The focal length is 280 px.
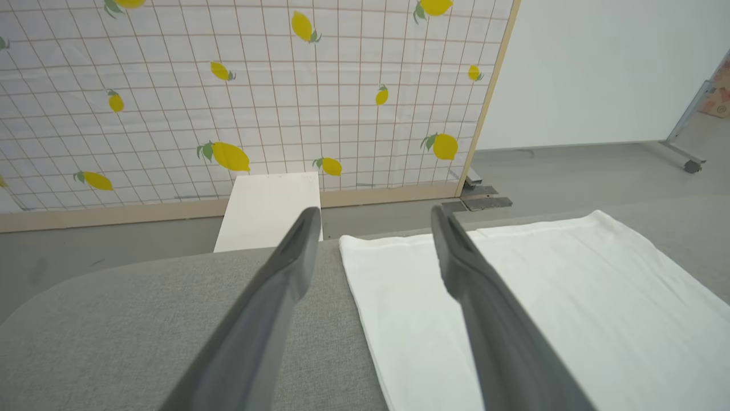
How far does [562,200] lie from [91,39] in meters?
1.33

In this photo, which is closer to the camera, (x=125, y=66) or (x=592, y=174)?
(x=125, y=66)

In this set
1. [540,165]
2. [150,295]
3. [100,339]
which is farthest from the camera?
[540,165]

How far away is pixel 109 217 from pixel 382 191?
785 millimetres

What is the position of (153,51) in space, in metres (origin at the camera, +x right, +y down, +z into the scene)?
(-0.418, -0.286, 0.547)

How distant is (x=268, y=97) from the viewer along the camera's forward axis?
648mm

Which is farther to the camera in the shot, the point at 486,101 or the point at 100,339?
the point at 486,101

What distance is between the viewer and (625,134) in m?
1.16

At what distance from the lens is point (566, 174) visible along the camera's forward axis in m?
1.10

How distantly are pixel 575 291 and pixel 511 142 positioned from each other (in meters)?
0.93

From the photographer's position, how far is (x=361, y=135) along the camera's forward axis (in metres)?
0.75

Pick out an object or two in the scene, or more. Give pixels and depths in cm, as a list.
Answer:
- rigid white box (267, 209): 66.9 cm
- lemon-patterned screen (256, 85): 62.5 cm

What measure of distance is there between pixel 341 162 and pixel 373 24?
0.35 meters

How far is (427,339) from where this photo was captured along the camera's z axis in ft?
0.75

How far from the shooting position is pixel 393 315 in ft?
0.81

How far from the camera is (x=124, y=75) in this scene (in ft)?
1.84

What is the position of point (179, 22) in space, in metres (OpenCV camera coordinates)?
(-0.350, -0.330, 0.527)

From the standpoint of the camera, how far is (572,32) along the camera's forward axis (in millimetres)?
838
